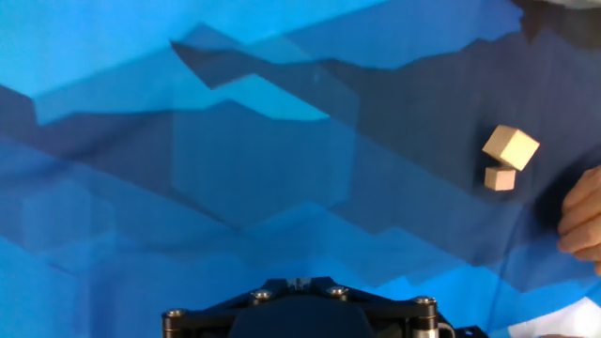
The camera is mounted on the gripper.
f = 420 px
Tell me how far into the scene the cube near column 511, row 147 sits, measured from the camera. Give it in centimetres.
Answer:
Around 40.4 centimetres
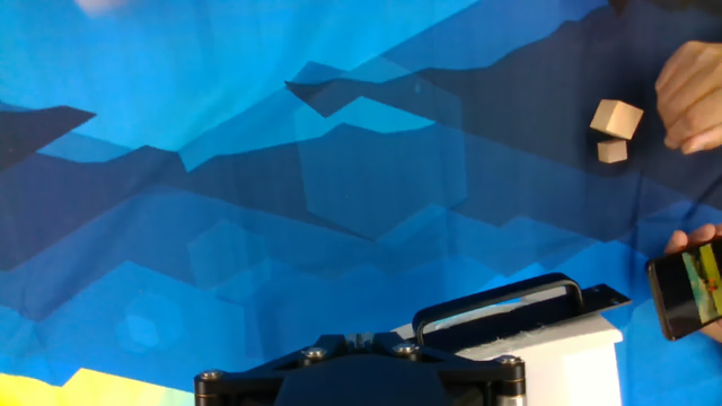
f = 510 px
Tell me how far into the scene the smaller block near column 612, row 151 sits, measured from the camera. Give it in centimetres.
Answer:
Around 52.3 centimetres
